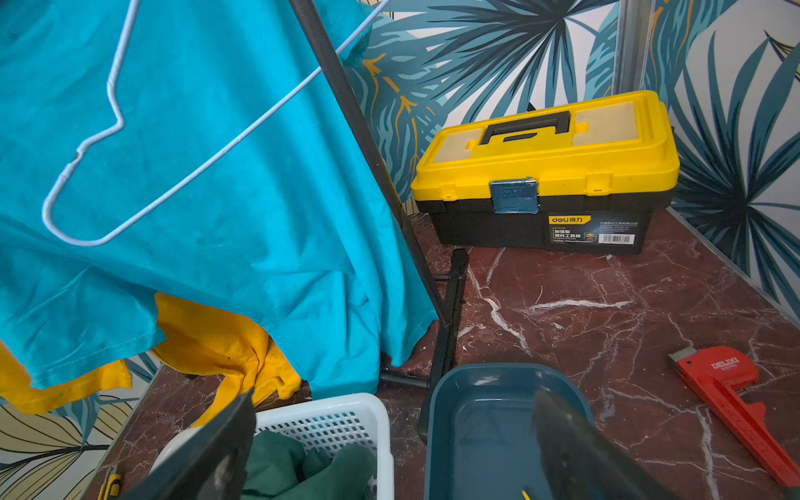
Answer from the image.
To land the fingertips on the dark blue tray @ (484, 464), translate the gripper 11 centimeters right, 27 centimeters down and 13 centimeters forward.
Looking down the gripper's axis, the fingertips are behind the red pipe wrench by 15 centimeters.
Compared with the fingertips, the red pipe wrench sits off to the side by 34 centimeters right.
